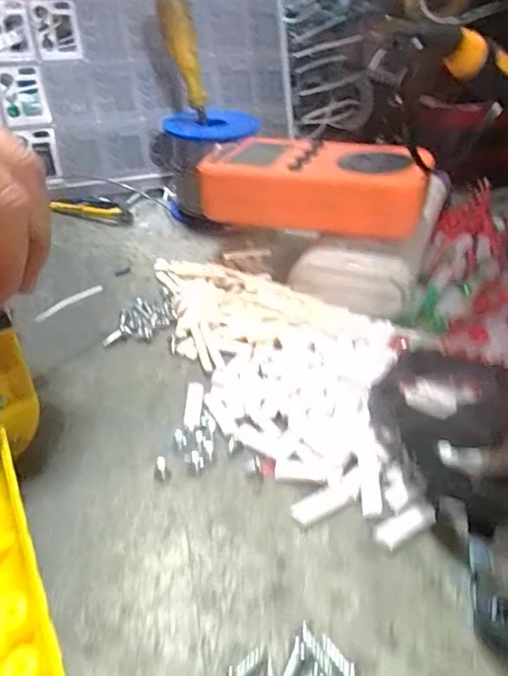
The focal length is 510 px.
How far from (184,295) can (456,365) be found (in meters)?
0.144

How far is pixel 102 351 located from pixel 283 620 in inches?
5.81

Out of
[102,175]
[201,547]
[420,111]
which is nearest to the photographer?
[201,547]

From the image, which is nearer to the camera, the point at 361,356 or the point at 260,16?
the point at 361,356

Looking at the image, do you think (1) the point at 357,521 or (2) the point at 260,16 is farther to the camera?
(2) the point at 260,16

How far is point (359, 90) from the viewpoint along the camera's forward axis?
0.504m

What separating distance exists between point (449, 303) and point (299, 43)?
373mm

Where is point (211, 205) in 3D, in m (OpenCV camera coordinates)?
(-0.025, -0.080, 0.305)

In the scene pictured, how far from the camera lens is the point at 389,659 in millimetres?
140

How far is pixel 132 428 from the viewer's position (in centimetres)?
20.7

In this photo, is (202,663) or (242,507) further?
(242,507)

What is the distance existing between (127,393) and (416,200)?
0.558 feet

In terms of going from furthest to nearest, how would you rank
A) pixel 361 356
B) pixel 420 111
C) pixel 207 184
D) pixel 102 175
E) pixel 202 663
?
pixel 420 111 → pixel 102 175 → pixel 207 184 → pixel 361 356 → pixel 202 663

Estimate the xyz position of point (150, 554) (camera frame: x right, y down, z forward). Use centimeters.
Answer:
(-3.3, 7.0, 16.3)

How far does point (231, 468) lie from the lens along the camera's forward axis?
190 millimetres

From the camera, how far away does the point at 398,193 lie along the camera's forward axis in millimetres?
256

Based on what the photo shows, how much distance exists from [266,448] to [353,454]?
3.3 cm

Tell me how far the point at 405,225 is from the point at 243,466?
0.156 m

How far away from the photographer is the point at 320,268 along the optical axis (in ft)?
0.877

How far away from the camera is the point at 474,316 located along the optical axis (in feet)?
0.804

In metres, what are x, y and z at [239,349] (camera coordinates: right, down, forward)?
(-0.007, 0.005, 0.246)

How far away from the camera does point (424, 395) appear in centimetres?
20.8

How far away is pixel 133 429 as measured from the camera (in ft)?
0.677
